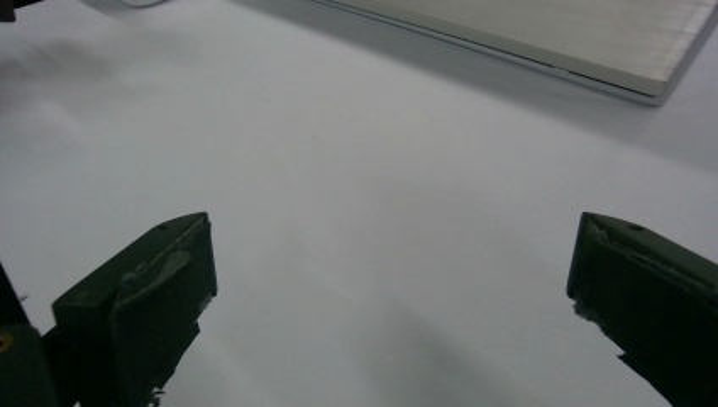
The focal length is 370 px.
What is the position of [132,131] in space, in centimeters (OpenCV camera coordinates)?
(-14.8, -4.7, 24.0)

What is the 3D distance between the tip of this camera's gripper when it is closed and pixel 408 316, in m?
0.053

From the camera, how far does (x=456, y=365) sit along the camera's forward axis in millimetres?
134

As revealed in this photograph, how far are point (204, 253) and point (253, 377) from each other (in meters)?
0.077

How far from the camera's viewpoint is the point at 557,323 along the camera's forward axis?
14.0cm

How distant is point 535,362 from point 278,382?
94 millimetres

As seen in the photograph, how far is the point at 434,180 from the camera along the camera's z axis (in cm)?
19.3

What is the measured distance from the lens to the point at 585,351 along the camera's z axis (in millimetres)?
133

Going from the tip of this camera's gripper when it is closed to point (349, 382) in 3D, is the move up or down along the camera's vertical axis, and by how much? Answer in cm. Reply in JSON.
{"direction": "down", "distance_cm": 5.8}

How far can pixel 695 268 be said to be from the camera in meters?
0.063

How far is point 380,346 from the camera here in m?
0.140

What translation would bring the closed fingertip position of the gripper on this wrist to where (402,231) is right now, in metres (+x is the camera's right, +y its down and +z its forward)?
(0.012, 0.007, 0.062)

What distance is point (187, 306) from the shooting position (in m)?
0.074

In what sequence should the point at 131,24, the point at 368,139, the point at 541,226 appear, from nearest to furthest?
the point at 541,226, the point at 368,139, the point at 131,24

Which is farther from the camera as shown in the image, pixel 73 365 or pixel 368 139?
pixel 368 139

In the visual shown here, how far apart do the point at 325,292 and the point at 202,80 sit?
205 millimetres

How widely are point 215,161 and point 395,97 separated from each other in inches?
4.73

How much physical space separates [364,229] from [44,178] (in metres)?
0.195

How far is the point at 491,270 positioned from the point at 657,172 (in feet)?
0.350

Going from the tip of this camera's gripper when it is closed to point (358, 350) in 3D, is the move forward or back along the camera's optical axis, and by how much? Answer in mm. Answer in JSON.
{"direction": "forward", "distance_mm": 28}

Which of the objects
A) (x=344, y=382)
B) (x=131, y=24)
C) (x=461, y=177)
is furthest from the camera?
(x=131, y=24)

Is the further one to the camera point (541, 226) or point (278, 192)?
point (278, 192)

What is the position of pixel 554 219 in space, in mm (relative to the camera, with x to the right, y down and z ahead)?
(91, 8, 171)

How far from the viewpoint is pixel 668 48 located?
225 millimetres

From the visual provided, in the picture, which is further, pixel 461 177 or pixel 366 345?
pixel 461 177

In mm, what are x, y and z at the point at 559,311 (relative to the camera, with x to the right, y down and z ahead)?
(79, 42, 143)

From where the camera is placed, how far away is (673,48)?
0.225m
